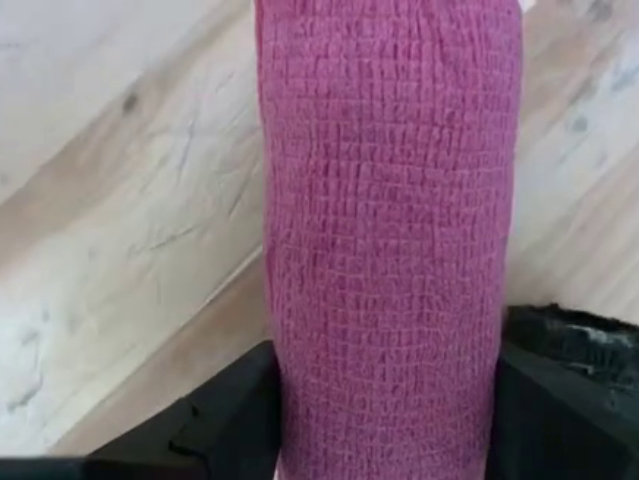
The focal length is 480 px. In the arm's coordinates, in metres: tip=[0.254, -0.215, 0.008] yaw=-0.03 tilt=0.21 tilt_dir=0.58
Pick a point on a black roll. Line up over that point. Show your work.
Black roll: at (592, 348)
Where the gripper would land: (380, 351)
Error right in the picture ~ 0.045 m
Error up in the picture ~ 0.002 m
Picture right, in the arm's axes = (cos(yaw), sin(yaw)) = (cos(-0.03), sin(-0.03)) = (1.000, -0.030)
Picture up, in the arm's axes = (-sin(yaw), cos(yaw)) = (0.030, 1.000)
Move = error right * picture right + error up * picture up = 0.045 * (1.000, -0.030) + 0.002 * (0.030, 1.000) = (0.045, 0.001) m
Target = tip + move = (0.254, -0.215) + (0.045, 0.001) = (0.299, -0.214) m
Distance to move = sqrt(0.045**2 + 0.001**2) = 0.045 m
Lined up already (within 0.02 m)? 0.045 >= 0.02, so no
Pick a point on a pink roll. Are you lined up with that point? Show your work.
Pink roll: at (392, 251)
Where the gripper would land: (380, 351)
Error right in the picture ~ -0.006 m (as if seen from straight overhead; perspective puts the point's pixel right of the landing spot)
Error up in the picture ~ 0.029 m
Picture right, in the arm's axes = (cos(yaw), sin(yaw)) = (cos(-0.03), sin(-0.03)) = (1.000, -0.030)
Picture up, in the arm's axes = (-sin(yaw), cos(yaw)) = (0.030, 1.000)
Move = error right * picture right + error up * picture up = -0.006 * (1.000, -0.030) + 0.029 * (0.030, 1.000) = (-0.005, 0.029) m
Target = tip + move = (0.254, -0.215) + (-0.005, 0.029) = (0.249, -0.186) m
Distance to move = sqrt((-0.005)**2 + 0.029**2) = 0.029 m
Lined up (within 0.02 m)? 0.029 >= 0.02, so no
